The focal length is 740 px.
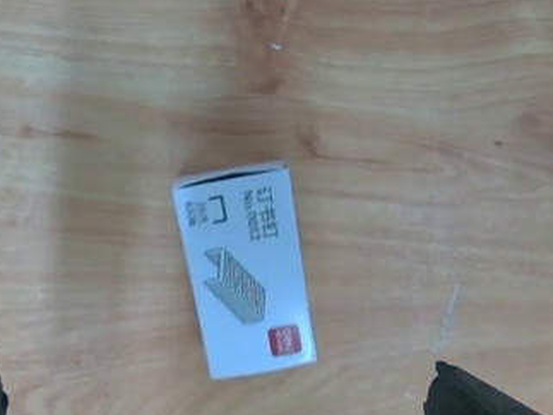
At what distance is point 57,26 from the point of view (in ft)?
0.638

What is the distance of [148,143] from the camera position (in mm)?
202

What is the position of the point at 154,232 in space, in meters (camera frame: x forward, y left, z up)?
(0.207, 0.034, -0.007)

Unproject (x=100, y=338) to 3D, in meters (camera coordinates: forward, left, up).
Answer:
(0.212, 0.052, -0.039)

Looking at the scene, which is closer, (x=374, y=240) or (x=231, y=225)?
(x=231, y=225)

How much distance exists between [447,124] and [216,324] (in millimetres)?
83

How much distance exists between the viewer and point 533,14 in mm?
204

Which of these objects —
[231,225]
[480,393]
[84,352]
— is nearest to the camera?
[480,393]

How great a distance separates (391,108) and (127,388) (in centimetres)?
11.0

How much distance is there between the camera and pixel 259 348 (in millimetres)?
199

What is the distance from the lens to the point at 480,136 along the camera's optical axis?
0.686ft

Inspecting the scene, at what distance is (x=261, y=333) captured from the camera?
0.198 meters

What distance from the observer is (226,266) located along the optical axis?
0.193m

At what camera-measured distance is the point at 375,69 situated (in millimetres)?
203

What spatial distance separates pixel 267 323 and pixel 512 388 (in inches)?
3.25

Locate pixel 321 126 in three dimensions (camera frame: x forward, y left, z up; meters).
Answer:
(0.205, -0.012, 0.021)

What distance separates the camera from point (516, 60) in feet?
0.676

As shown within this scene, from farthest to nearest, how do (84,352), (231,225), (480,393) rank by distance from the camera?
1. (84,352)
2. (231,225)
3. (480,393)

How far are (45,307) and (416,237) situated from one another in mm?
109

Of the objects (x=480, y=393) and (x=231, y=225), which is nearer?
(x=480, y=393)

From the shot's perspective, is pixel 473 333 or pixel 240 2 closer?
pixel 240 2

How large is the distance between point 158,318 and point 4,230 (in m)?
0.050

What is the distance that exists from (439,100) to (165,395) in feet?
0.376
